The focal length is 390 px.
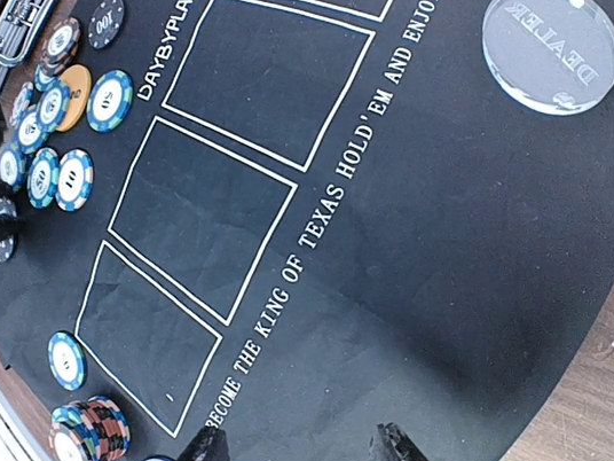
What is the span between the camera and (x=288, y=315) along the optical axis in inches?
6.33

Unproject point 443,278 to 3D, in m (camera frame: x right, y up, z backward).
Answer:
(0.051, -0.018, -0.140)

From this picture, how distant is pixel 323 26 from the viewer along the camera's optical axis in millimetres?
163

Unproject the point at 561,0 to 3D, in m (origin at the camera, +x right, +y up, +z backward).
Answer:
(0.107, 0.096, -0.119)

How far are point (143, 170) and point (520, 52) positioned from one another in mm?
189

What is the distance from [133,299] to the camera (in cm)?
19.3

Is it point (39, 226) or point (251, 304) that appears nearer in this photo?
point (251, 304)

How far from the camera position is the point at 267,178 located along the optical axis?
0.553ft

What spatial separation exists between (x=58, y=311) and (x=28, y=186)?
0.094 metres

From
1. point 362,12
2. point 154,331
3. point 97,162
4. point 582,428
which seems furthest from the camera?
point 97,162

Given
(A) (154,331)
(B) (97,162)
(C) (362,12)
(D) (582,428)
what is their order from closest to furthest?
(D) (582,428), (C) (362,12), (A) (154,331), (B) (97,162)

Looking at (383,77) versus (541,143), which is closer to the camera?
(541,143)

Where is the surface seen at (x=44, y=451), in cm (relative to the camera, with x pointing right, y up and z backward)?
(-21.4, -18.1, -23.1)

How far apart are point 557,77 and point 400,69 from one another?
65mm

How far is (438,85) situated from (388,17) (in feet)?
0.130

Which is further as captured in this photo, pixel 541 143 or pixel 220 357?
pixel 220 357

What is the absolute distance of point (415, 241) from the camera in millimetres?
145

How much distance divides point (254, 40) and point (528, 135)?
0.132 meters

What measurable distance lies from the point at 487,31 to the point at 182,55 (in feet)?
0.502

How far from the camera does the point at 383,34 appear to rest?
153 millimetres

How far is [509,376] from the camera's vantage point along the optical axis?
0.417ft

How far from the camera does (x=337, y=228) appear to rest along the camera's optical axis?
0.513ft

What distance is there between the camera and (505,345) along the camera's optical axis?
12.9cm
